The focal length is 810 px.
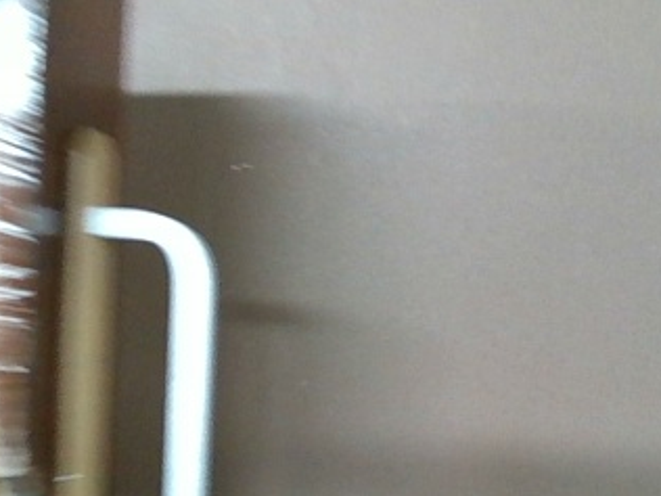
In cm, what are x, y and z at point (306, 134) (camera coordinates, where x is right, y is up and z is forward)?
(-1.1, 4.8, 35.1)

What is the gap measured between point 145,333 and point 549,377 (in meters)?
0.175

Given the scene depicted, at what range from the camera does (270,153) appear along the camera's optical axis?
0.352 m

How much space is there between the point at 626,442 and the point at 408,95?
17.2cm

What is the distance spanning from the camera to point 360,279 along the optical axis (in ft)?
1.143

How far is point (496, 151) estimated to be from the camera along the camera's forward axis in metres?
0.344

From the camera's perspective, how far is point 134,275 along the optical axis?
1.171 feet

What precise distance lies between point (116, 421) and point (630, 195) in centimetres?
24.2

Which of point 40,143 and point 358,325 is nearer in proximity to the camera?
point 40,143

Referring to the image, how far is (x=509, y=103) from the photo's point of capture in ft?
1.129

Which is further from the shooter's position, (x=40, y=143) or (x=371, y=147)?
(x=371, y=147)

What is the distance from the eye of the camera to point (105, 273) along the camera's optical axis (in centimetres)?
21.4

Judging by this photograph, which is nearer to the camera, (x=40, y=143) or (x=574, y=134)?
(x=40, y=143)

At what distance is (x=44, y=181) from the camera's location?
7.44 inches

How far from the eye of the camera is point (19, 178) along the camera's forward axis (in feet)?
0.594

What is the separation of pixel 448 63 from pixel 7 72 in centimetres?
21.0

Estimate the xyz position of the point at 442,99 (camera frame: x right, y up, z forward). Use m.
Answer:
(0.047, 0.063, 0.347)
